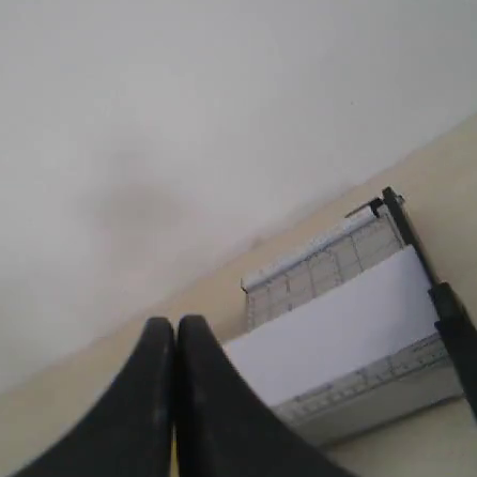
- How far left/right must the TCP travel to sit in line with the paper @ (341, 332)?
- right: 14.0 centimetres
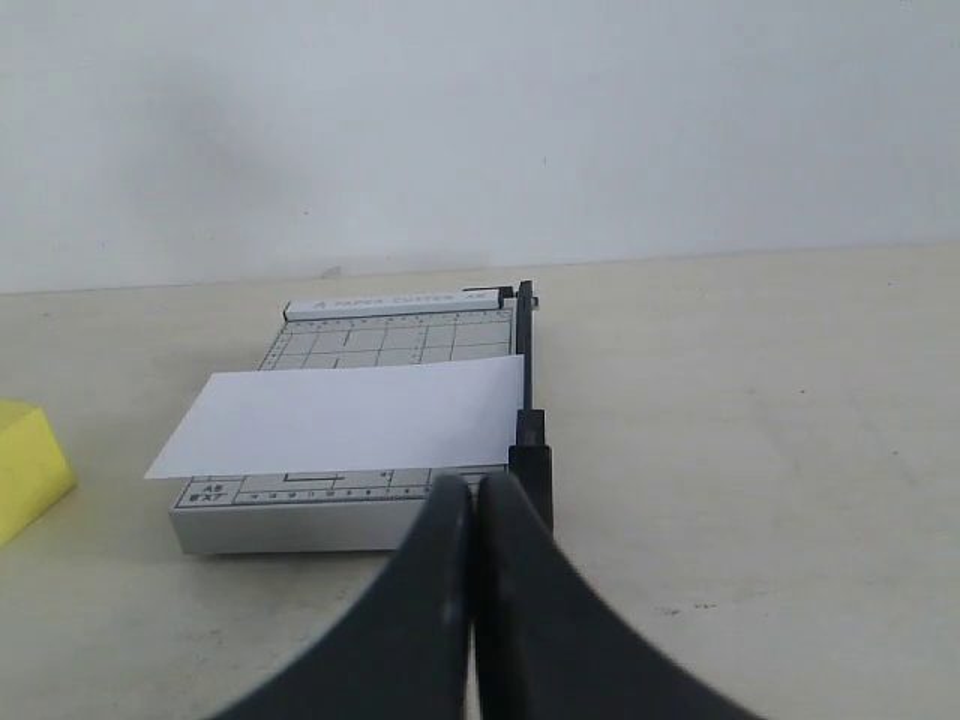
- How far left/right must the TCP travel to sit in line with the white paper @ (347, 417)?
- left: 7.4 centimetres
